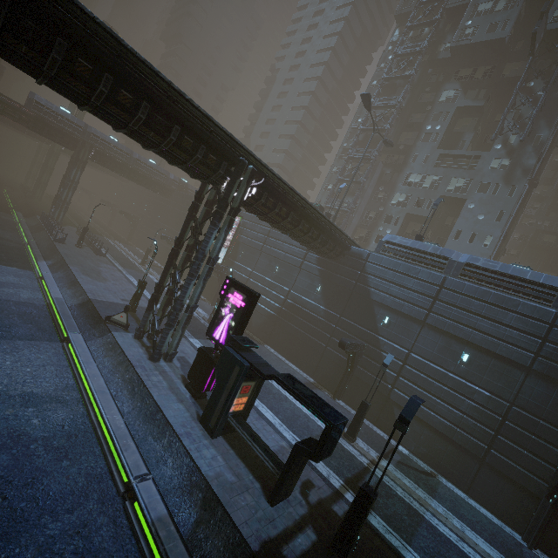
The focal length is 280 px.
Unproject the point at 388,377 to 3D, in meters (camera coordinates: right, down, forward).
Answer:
(7.98, 7.16, 20.36)

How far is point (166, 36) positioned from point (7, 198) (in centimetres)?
5140

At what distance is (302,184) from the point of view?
202ft

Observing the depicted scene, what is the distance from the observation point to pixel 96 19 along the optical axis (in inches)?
324

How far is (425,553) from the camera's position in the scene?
1070 centimetres

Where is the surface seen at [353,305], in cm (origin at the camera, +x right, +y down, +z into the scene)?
(627, 224, 2347)

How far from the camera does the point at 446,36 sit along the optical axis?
3781cm

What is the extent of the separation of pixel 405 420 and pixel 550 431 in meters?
13.0

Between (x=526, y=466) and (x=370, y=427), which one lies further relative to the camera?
(x=370, y=427)

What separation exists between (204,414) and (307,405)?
5.07 metres

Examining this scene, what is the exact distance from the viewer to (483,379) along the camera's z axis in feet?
56.7

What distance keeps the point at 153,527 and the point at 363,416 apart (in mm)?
12013

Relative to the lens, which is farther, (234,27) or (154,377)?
(234,27)

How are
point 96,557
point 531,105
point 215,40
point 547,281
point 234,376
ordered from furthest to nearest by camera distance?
point 215,40, point 531,105, point 547,281, point 234,376, point 96,557

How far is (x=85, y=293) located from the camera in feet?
67.1

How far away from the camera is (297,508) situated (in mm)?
10078

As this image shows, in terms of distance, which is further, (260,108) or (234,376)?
(260,108)

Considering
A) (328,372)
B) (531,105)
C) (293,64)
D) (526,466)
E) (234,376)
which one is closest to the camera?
(234,376)

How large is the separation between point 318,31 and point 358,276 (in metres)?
59.4

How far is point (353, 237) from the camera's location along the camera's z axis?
4084 centimetres

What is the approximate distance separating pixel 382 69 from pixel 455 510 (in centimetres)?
5542

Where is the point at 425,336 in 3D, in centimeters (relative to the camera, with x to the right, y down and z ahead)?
(1038, 404, 1972)

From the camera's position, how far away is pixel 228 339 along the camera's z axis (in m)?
12.8
